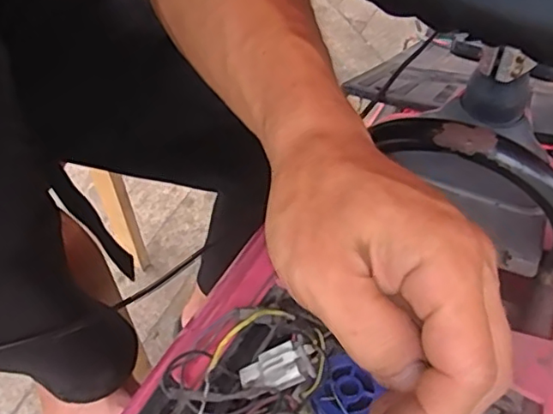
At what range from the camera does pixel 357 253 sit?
7.88 inches

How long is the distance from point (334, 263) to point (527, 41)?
117 millimetres

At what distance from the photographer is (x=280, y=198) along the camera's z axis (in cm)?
21.8

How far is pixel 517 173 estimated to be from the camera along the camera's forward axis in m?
0.29

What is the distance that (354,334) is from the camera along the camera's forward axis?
19.7 centimetres

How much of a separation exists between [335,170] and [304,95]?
0.143 feet

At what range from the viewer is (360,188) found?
203 mm

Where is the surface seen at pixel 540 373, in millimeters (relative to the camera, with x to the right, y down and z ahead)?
(128, 79, 286)

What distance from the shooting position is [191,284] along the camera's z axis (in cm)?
94.8

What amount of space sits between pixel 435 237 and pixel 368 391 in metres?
0.13

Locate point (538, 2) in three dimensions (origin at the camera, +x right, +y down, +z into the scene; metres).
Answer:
(0.099, -0.077, 0.210)

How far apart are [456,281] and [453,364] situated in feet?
0.08

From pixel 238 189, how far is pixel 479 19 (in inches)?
13.08

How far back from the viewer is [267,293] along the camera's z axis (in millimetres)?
315

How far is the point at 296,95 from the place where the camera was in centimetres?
23.9

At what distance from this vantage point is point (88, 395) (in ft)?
1.50

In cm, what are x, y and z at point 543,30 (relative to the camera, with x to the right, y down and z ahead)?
(10.1, -6.7, 21.2)

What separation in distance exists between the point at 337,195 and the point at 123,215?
68.0 centimetres
